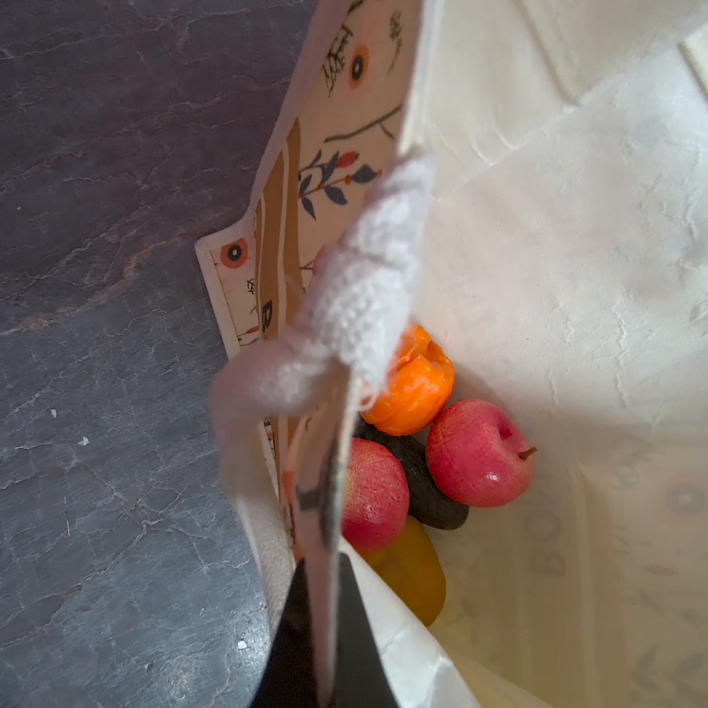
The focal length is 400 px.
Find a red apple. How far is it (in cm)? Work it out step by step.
Location: (481, 465)
Opposite edges: (439, 488), (515, 426)
Size in the image = √((515 − 439)² + (488 − 426)²) = 98 px
Physical size ≈ 6.1 cm
Distance from the camera = focal length × physical size / size in the image = 400 × 6.1 / 98 = 24.9 cm
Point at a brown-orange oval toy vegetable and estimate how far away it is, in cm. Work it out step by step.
Location: (422, 372)
Opposite edges: (391, 434), (437, 345)
Size in the image = √((437 − 391)² + (434 − 345)²) = 100 px
Physical size ≈ 6.8 cm
Distance from the camera = focal length × physical size / size in the image = 400 × 6.8 / 100 = 27.2 cm
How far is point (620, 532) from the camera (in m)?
0.235
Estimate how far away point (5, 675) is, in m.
0.266
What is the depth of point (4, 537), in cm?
27.6
